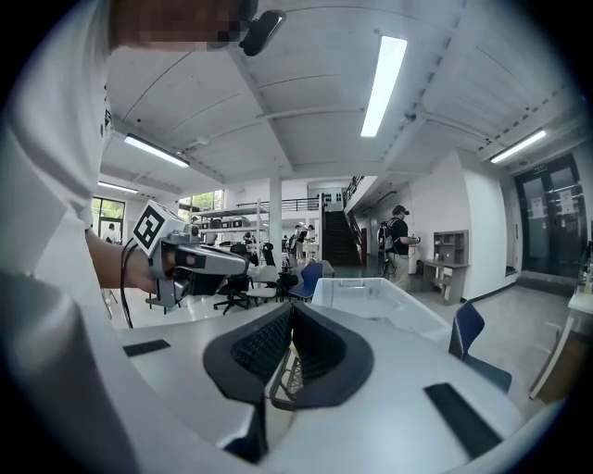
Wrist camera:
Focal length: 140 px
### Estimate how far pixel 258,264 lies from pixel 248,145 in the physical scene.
7.3 feet

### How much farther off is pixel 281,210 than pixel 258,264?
1.9 feet

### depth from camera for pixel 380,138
6.3 feet

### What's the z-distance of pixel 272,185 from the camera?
10.2 feet

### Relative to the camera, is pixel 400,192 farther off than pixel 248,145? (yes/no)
yes

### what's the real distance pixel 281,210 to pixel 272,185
2.0 feet

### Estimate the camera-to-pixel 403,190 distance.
12.1 feet

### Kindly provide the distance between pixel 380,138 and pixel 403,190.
8.7 feet

